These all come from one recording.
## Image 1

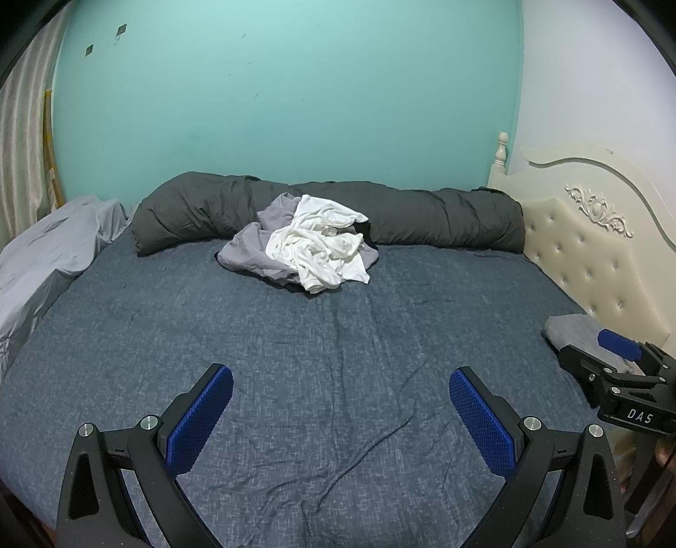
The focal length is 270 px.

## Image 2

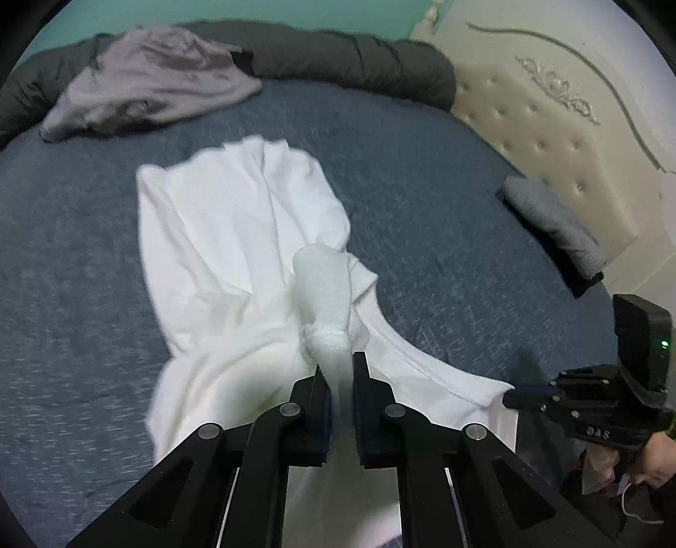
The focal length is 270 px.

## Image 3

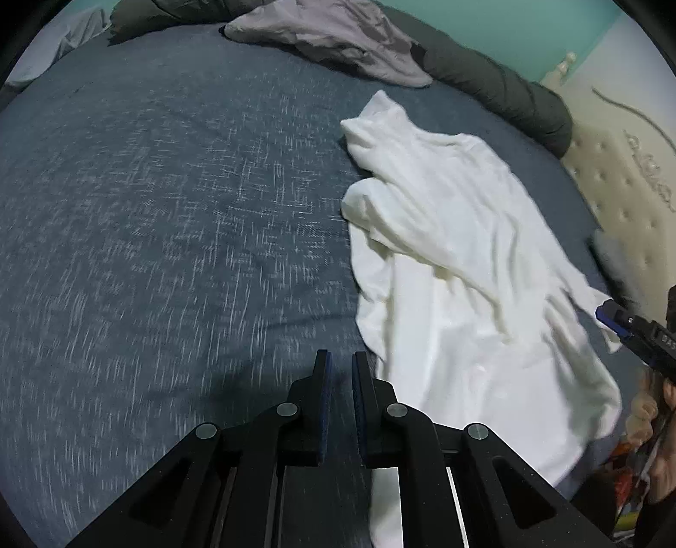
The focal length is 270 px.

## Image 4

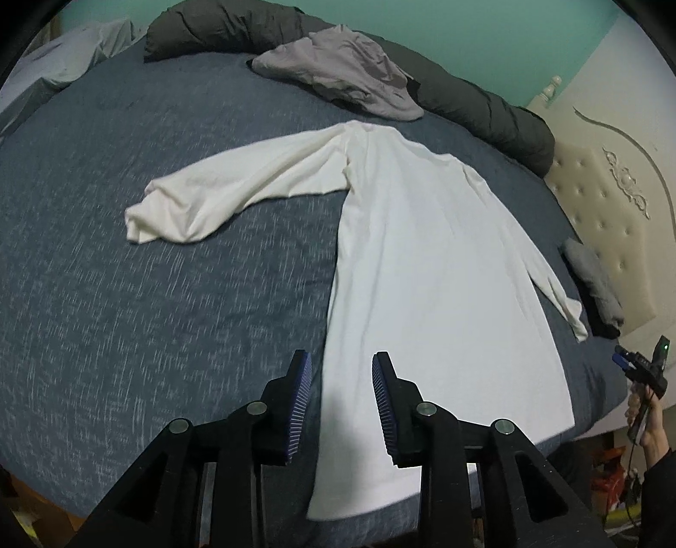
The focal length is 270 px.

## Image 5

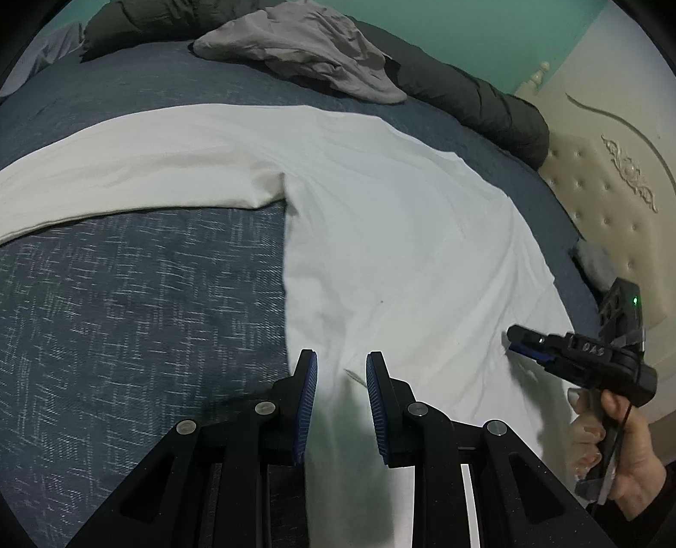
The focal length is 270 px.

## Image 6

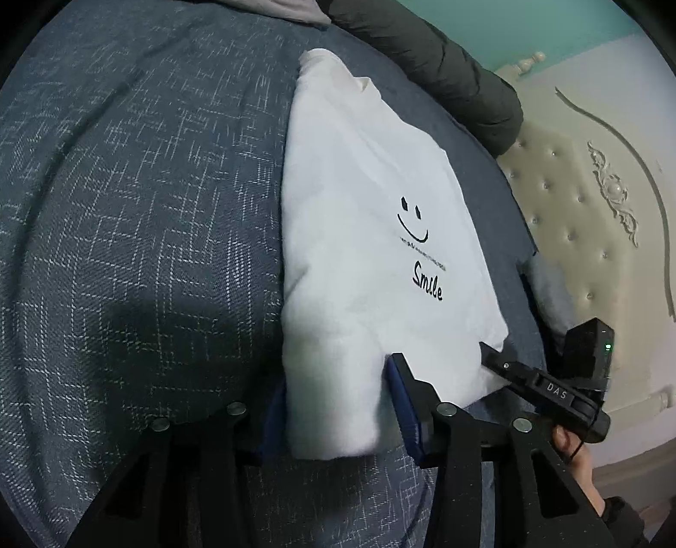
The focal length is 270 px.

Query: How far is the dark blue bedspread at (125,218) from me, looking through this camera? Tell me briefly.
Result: 8.1cm.
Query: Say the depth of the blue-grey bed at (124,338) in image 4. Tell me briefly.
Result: Approximately 17.6cm.
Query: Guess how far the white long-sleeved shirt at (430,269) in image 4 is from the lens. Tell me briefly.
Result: Close to 36.1cm.
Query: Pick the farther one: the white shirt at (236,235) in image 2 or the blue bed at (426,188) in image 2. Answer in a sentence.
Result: The more distant is the blue bed.
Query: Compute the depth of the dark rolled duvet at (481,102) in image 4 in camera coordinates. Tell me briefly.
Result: Roughly 79.7cm from the viewpoint.
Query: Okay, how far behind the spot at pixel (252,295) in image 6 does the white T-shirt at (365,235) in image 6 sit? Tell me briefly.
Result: 3.9cm behind.
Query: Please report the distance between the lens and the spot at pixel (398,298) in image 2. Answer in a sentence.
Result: Its depth is about 27.3cm.
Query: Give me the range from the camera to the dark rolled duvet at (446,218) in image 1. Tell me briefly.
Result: Looks like 103.6cm.
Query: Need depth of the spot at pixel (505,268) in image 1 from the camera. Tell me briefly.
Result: Estimated at 94.9cm.
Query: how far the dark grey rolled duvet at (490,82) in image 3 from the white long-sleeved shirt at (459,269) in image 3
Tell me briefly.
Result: 89.7cm
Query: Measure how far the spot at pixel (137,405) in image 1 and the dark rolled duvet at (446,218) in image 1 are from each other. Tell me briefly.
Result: Looks like 119.7cm.
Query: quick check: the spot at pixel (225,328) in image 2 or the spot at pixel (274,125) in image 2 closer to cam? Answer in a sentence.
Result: That's the spot at pixel (225,328) in image 2.
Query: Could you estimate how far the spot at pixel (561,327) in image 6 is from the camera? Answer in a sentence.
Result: That's 38.1cm.
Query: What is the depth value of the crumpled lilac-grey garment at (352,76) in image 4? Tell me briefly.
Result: Somewhere near 52.6cm.
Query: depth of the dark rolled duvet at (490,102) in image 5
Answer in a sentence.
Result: Its depth is about 70.4cm.
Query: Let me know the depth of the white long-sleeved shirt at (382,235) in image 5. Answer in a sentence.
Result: It's 23.1cm away.
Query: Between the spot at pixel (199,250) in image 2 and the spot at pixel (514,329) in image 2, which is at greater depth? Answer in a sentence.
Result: It's the spot at pixel (514,329) in image 2.
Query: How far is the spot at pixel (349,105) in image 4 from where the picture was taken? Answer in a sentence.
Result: That's 55.8cm.
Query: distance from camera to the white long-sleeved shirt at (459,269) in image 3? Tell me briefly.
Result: About 21.8cm.
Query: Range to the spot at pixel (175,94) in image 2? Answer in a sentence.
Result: It's about 33.4cm away.
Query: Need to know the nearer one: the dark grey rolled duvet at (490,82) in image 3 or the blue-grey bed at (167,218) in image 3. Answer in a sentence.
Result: The blue-grey bed is nearer the lens.
